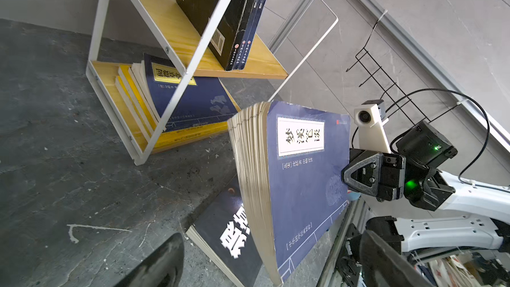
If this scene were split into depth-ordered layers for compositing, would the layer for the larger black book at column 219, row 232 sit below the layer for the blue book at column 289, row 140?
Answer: yes
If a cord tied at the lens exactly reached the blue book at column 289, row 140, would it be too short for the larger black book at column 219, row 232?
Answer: yes
